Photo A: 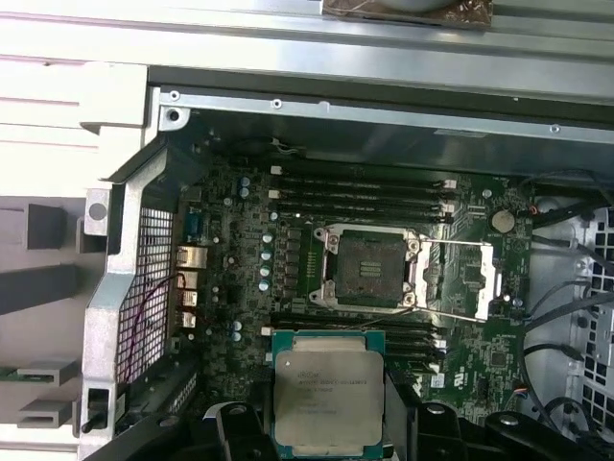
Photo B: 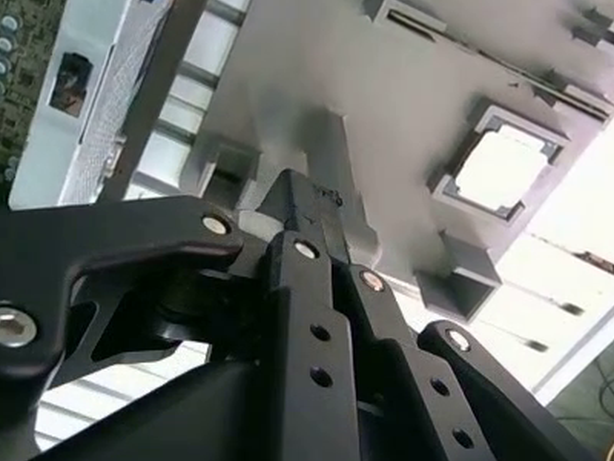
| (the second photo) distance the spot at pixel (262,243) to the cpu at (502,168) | 26.9cm. |
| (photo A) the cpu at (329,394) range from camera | 14.9cm. |
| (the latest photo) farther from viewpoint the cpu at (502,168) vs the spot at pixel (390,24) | The cpu at (502,168). |
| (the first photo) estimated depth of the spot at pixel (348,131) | 22.4cm. |
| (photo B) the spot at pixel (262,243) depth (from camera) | 13.2cm. |
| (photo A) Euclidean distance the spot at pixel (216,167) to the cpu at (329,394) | 24.0cm. |
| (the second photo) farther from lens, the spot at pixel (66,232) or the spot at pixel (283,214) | The spot at pixel (283,214). |
